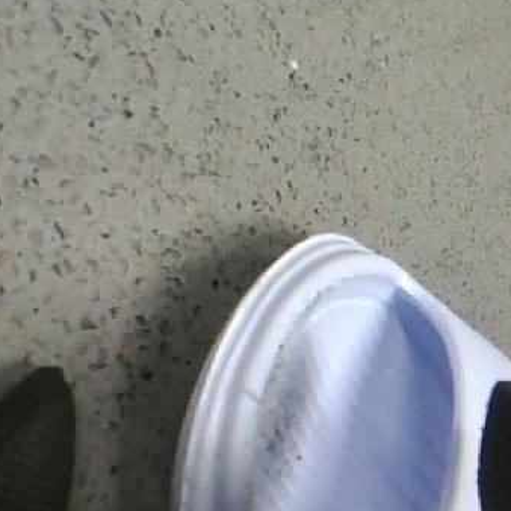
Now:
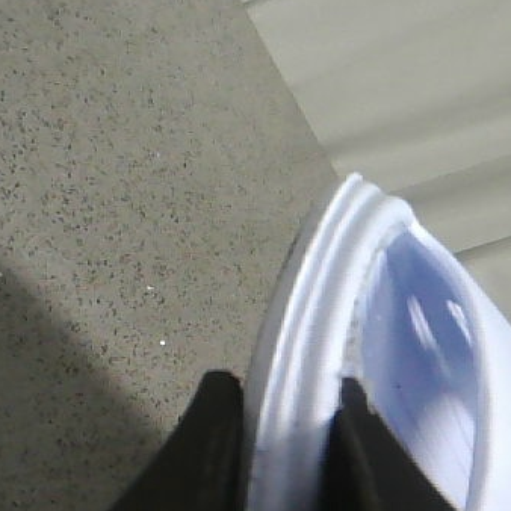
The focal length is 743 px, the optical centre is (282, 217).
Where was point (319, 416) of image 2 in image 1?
moved
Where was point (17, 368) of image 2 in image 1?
hidden
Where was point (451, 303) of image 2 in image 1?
moved
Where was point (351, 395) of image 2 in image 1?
on the gripper
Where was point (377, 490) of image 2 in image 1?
on the gripper
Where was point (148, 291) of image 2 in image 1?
out of view
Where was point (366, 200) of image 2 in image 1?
moved
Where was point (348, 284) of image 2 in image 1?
moved
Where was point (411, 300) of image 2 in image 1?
moved
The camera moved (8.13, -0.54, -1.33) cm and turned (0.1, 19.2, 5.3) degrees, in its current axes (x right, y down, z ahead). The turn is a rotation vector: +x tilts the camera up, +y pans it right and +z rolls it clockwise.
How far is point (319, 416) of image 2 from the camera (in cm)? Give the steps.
Match in image 1: it moved, so can't triangulate
Depth ~ 9.6 cm
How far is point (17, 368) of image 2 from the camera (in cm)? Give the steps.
Match in image 1: hidden, so can't triangulate
Depth ~ 27.5 cm
